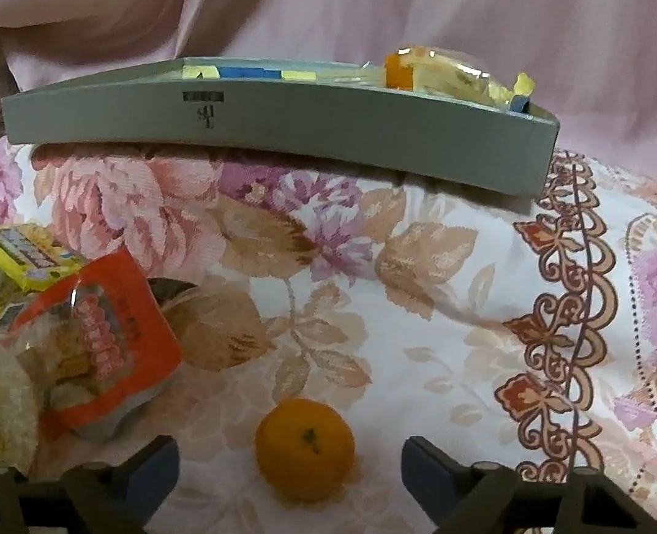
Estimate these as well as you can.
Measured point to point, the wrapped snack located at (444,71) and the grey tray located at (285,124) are 7.8 cm apart.
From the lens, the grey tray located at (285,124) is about 20.6 cm away.
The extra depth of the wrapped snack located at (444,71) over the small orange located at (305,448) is 4.9 cm.
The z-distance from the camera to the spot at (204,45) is 48.1 cm.
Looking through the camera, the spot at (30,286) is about 20.0 cm away.
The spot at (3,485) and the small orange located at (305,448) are 9.9 cm apart.
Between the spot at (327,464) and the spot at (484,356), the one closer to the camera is the spot at (327,464).
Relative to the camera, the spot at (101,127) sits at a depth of 23.7 cm.
